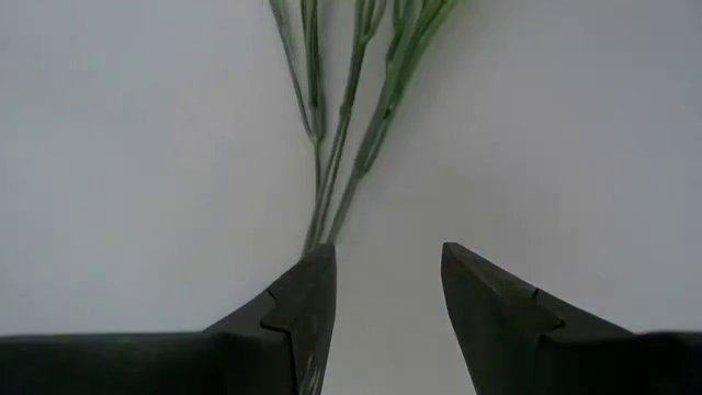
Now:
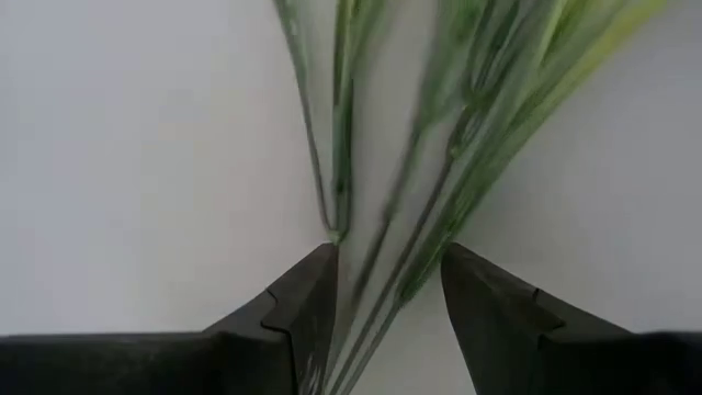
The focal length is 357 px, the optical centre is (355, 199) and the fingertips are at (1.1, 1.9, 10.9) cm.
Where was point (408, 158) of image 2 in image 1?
[357, 70]
